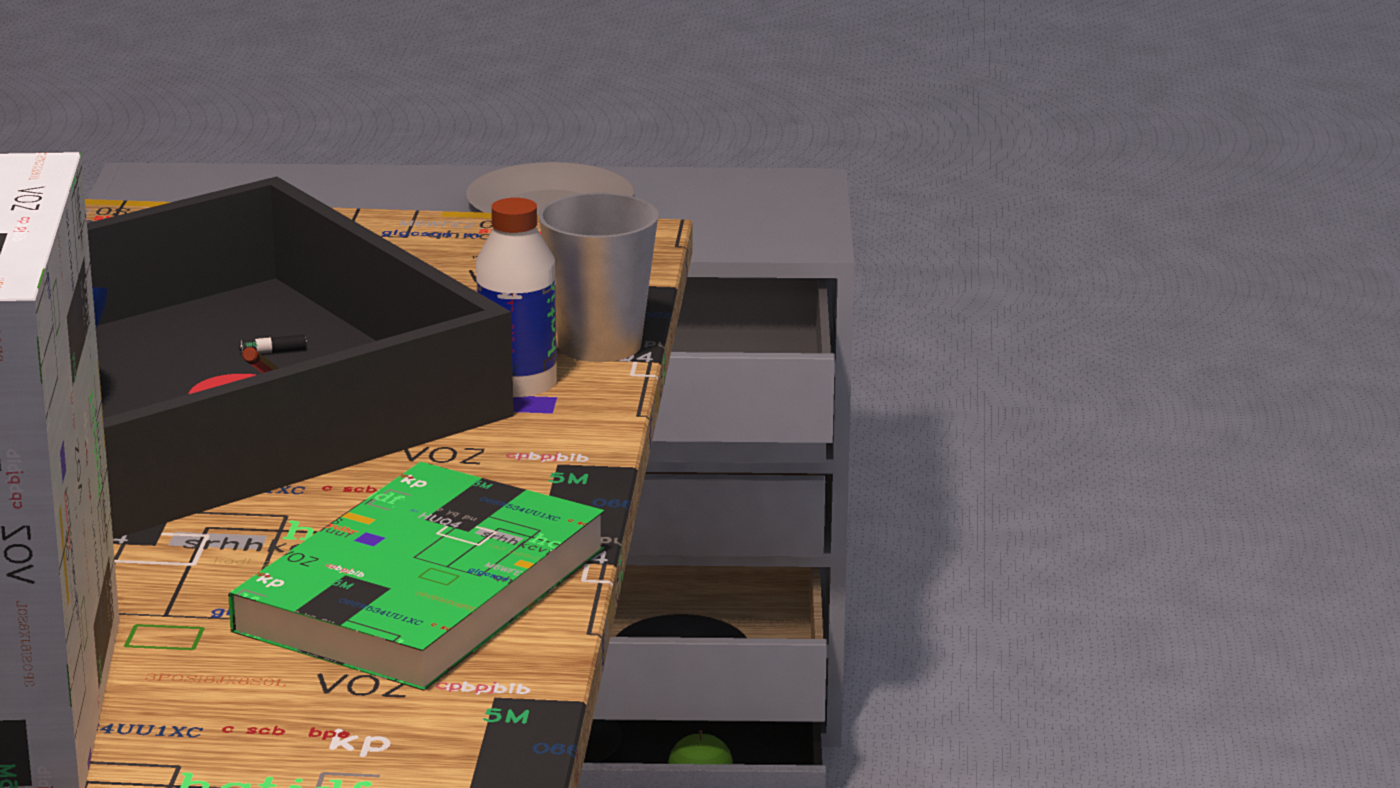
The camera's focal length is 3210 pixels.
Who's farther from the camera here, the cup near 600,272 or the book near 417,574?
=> the cup
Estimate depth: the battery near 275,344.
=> 7.2 ft
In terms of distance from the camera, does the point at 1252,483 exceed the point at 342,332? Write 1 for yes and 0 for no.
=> 1
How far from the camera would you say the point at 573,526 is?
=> 6.3 ft
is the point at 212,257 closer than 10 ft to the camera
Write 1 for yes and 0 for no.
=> 1
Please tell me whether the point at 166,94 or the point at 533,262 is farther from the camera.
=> the point at 166,94
